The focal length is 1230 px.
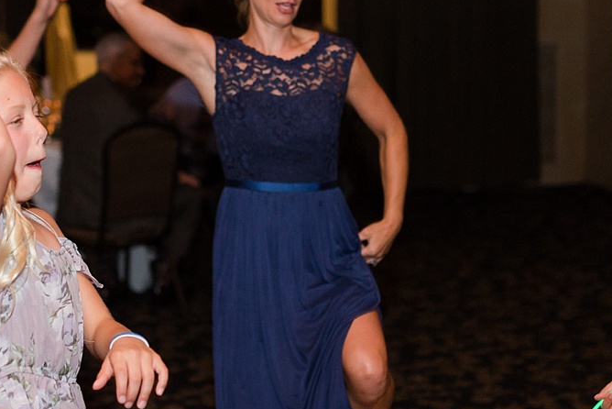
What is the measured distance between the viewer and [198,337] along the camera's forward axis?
5474 mm

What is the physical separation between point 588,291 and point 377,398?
3.49 meters

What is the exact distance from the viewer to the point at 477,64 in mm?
9134

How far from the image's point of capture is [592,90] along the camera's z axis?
9.59 m

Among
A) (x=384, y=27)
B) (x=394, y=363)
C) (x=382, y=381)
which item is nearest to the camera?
(x=382, y=381)

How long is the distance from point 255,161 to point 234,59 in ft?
0.87

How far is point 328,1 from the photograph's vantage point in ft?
30.1

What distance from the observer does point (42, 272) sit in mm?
1934

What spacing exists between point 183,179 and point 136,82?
1.88 ft

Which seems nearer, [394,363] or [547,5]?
[394,363]

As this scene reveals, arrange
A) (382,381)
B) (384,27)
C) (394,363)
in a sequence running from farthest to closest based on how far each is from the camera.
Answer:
(384,27)
(394,363)
(382,381)

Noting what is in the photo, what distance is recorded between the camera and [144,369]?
6.15 ft

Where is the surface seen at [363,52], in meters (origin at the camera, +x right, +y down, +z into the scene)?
(0.40, -1.08, 8.80)

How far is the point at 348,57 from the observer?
324cm

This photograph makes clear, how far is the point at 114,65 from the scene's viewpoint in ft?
20.4

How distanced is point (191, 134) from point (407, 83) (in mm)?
2804

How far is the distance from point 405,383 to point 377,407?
1.86 metres

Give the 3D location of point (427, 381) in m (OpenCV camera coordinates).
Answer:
(0.47, 0.69, 4.86)

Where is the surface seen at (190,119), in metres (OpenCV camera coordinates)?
(-0.62, -0.45, 6.59)

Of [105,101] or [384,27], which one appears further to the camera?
[384,27]

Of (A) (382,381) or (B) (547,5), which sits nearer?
(A) (382,381)

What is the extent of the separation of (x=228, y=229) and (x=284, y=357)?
1.19 feet
